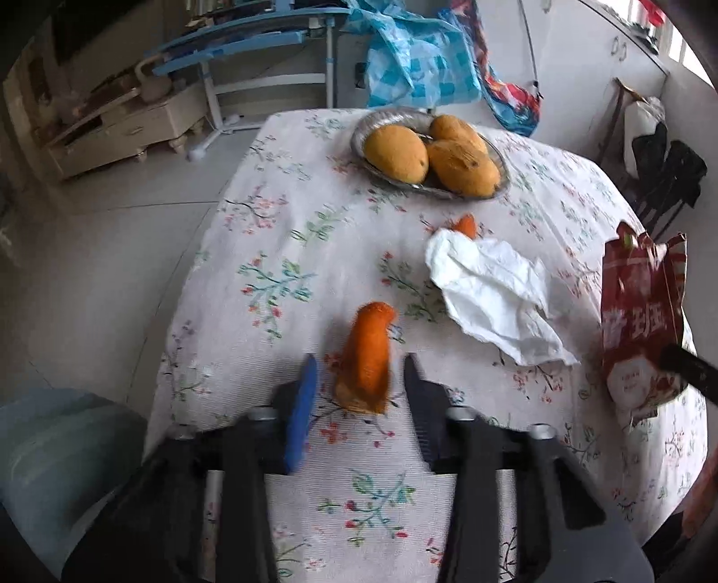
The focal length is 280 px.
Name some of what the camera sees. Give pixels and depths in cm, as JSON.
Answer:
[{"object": "crumpled white tissue", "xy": [489, 292], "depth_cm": 13.9}, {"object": "oval silvery dish", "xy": [386, 117], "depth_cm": 23.5}, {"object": "round table", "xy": [278, 233], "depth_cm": 17.1}]

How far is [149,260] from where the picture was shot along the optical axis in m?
0.694

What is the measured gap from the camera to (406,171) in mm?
188

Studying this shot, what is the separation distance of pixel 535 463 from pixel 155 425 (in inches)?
6.74

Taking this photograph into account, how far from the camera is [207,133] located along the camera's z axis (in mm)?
1096

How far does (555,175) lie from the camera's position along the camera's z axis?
247 mm

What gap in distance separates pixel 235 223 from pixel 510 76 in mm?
1194

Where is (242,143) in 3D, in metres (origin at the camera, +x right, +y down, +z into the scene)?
(-0.523, -0.673, 1.047)

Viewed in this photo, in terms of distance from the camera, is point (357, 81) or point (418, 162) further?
point (357, 81)

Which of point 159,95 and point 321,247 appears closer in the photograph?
point 321,247

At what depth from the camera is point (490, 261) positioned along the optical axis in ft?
0.474

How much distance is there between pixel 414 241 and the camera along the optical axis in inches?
6.89

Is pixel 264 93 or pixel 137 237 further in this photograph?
pixel 264 93

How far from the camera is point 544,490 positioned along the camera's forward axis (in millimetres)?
41

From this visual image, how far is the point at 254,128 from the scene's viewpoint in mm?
1121

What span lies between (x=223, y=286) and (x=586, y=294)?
25.6cm

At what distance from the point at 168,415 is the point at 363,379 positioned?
10.8cm

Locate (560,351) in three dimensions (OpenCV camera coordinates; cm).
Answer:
(11.3, 3.3, 12.1)
